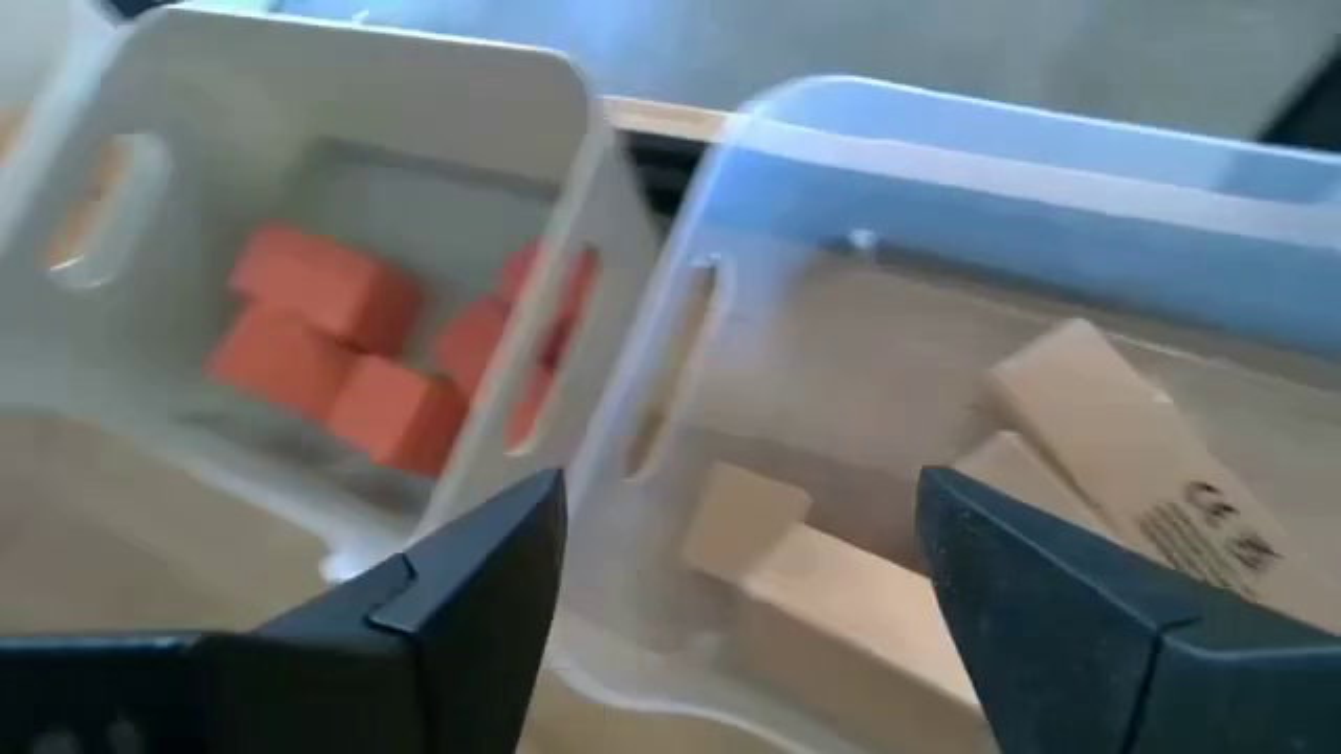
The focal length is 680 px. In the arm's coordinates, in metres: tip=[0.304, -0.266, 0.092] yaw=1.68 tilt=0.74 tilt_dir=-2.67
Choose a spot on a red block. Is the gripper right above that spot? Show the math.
Red block: pixel (472, 334)
Going straight down, the gripper lands at: (828, 550)
Offset right in the image ≈ -0.112 m
Offset up in the image ≈ 0.072 m
Image right, in the arm's axes = (cos(yaw), sin(yaw)) = (cos(1.68), sin(1.68)) = (-0.109, 0.994)
Image up, in the arm's axes = (-sin(yaw), cos(yaw)) = (-0.994, -0.109)
Move = offset right × image right + offset up × image up = -0.112 × (-0.109, 0.994) + 0.072 × (-0.994, -0.109) = (-0.059, -0.119) m
Target = tip + move = (0.304, -0.266) + (-0.059, -0.119) = (0.245, -0.385) m
Distance to move = √((-0.059)² + (-0.119)²) = 0.133 m
Lined up (within 0.02 m)? 0.133 ≥ 0.02, so no
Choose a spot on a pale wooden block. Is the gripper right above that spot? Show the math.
Pale wooden block: pixel (751, 509)
Going straight down, the gripper lands at: (828, 550)
Offset right in the image ≈ -0.024 m
Offset up in the image ≈ 0.014 m
Image right, in the arm's axes = (cos(yaw), sin(yaw)) = (cos(1.68), sin(1.68)) = (-0.109, 0.994)
Image up, in the arm's axes = (-sin(yaw), cos(yaw)) = (-0.994, -0.109)
Move = offset right × image right + offset up × image up = -0.024 × (-0.109, 0.994) + 0.014 × (-0.994, -0.109) = (-0.011, -0.025) m
Target = tip + move = (0.304, -0.266) + (-0.011, -0.025) = (0.293, -0.291) m
Distance to move = √((-0.011)² + (-0.025)²) = 0.027 m
Lined up (within 0.02 m)? 0.027 ≥ 0.02, so no
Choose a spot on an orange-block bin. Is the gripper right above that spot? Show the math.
Orange-block bin: pixel (399, 415)
Going straight down, the gripper lands at: (828, 550)
Offset right in the image ≈ -0.129 m
Offset up in the image ≈ 0.041 m
Image right, in the arm's axes = (cos(yaw), sin(yaw)) = (cos(1.68), sin(1.68)) = (-0.109, 0.994)
Image up, in the arm's axes = (-sin(yaw), cos(yaw)) = (-0.994, -0.109)
Move = offset right × image right + offset up × image up = -0.129 × (-0.109, 0.994) + 0.041 × (-0.994, -0.109) = (-0.027, -0.133) m
Target = tip + move = (0.304, -0.266) + (-0.027, -0.133) = (0.277, -0.399) m
Distance to move = √((-0.027)² + (-0.133)²) = 0.136 m
Lined up (within 0.02 m)? 0.136 ≥ 0.02, so no
